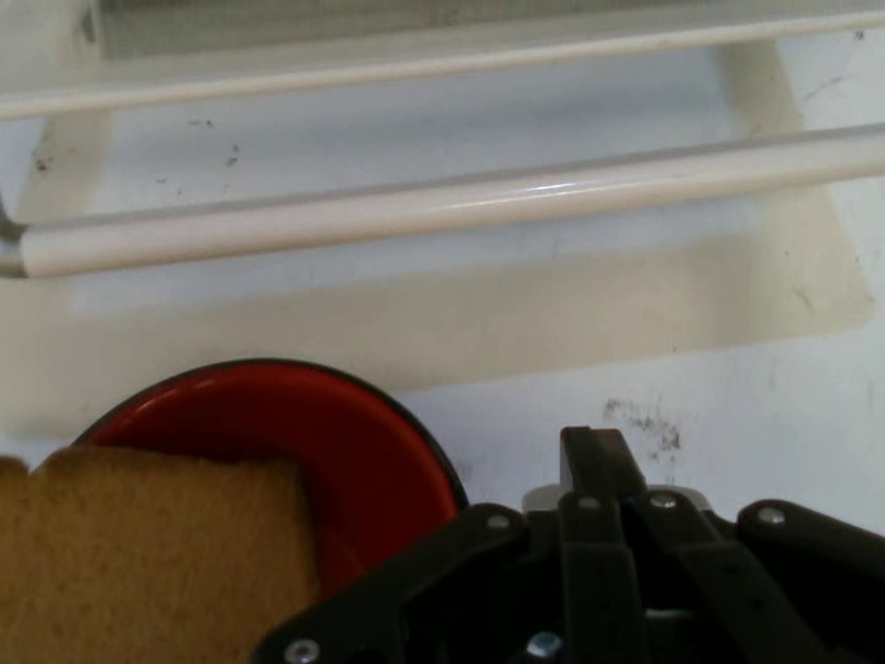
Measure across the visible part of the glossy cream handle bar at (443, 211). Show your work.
True span ~ 1.7 cm
Opposite edges: (440, 181), (446, 228)
Span in pixels = sqrt((446 - 440)**2 + (228 - 181)**2) = 47 px
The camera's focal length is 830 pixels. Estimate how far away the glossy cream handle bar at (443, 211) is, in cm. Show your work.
Depth = focal length * true span / span in pixels = 830 * 1.7 / 47 = 30.0 cm
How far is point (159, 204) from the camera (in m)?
0.432
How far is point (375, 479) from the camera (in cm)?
34.6
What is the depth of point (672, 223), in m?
0.421
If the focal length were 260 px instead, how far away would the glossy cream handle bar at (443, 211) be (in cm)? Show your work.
Depth = focal length * true span / span in pixels = 260 * 1.7 / 47 = 9.4 cm
